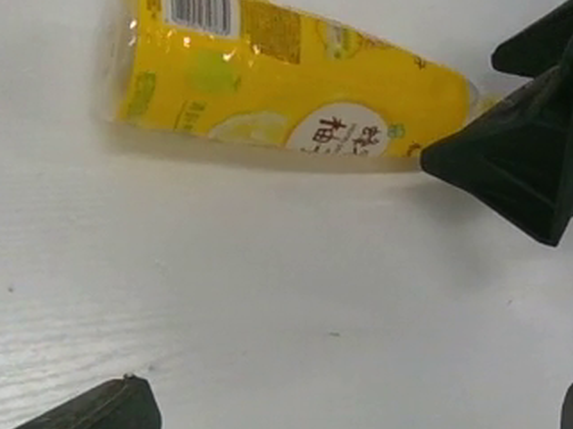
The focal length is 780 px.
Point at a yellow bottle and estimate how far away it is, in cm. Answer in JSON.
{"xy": [234, 68], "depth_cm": 32.9}
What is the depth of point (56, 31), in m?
0.37
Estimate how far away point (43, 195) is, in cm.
35.0
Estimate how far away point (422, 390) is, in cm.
40.7
